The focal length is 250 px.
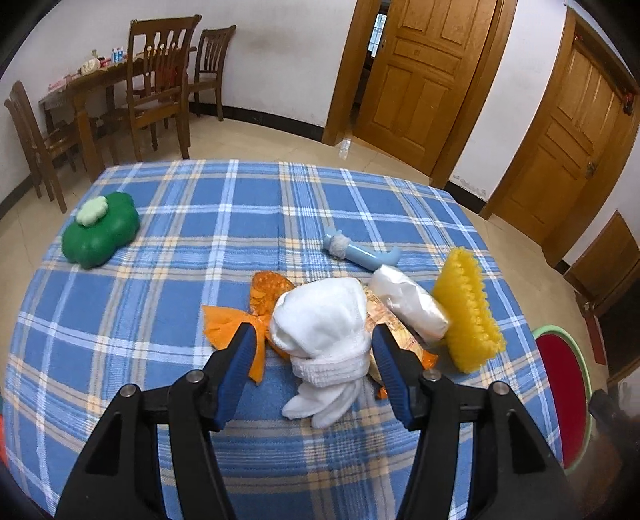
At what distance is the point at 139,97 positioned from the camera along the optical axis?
784 mm

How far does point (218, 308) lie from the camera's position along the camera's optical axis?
6.01 inches

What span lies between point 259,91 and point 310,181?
1918mm

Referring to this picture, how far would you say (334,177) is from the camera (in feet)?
1.032

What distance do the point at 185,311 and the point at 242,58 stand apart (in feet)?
7.201

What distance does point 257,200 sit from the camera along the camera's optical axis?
0.254 meters

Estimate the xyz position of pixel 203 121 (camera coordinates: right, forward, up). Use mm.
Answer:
(-1051, 1824, 1332)

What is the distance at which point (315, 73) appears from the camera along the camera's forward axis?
54.16 inches

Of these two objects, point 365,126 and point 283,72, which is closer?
point 283,72

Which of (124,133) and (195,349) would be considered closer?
(195,349)

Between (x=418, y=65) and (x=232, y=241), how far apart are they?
2007 millimetres

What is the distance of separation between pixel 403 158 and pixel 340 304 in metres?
2.065

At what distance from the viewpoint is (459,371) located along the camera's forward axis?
0.534 ft

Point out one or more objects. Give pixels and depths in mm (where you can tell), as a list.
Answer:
- blue plaid table (180, 240): 199 mm
- yellow foam net (468, 312)
- white plastic packet (408, 308): 167 mm
- bin (560, 400)
- rolled white sock (320, 320): 111 mm
- green flower-shaped box (100, 230)

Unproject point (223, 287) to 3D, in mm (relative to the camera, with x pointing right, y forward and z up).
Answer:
(-71, 178, -18)

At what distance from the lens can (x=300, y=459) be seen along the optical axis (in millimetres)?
111

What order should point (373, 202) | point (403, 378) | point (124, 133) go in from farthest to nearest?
1. point (124, 133)
2. point (373, 202)
3. point (403, 378)

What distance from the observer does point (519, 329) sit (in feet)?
0.659
